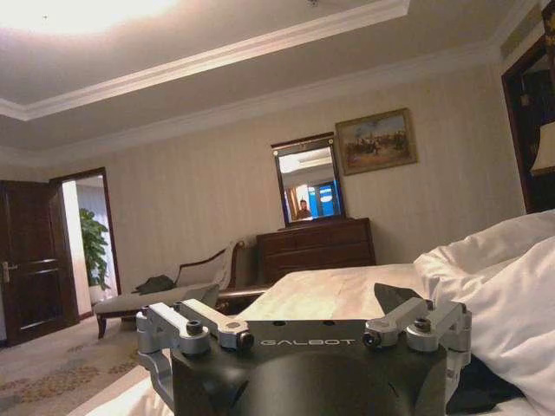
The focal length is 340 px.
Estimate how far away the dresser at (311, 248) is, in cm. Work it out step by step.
Real size ≈ 108.3 cm
Edges: (260, 258), (371, 238)
Apparent size = √((371 − 260)² + (258 − 238)²) = 113 px
Depth = focal length × real size / apparent size = 340 × 108.3 / 113 = 325.9 cm
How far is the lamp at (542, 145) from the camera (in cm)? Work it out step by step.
Real size ≈ 32.6 cm
Edges: (542, 125), (542, 173)
Apparent size = 173 − 125 = 48 px
Depth = focal length × real size / apparent size = 340 × 32.6 / 48 = 230.9 cm
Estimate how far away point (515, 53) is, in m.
2.99
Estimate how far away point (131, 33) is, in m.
2.56
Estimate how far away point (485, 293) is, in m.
0.48
